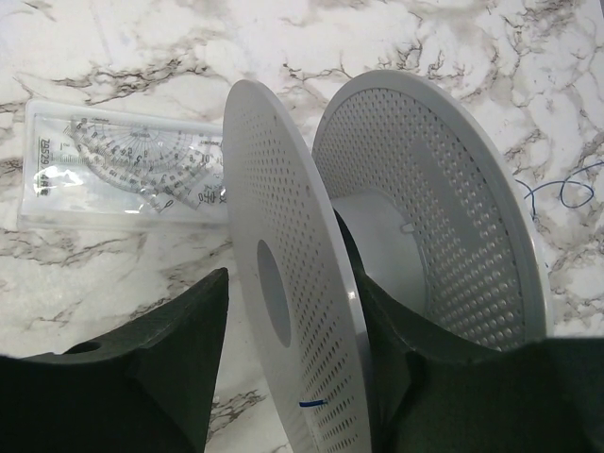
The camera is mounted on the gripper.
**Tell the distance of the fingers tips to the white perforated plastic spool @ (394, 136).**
81 mm

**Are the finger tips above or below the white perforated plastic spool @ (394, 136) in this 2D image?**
below

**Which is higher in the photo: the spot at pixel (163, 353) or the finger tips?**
the finger tips

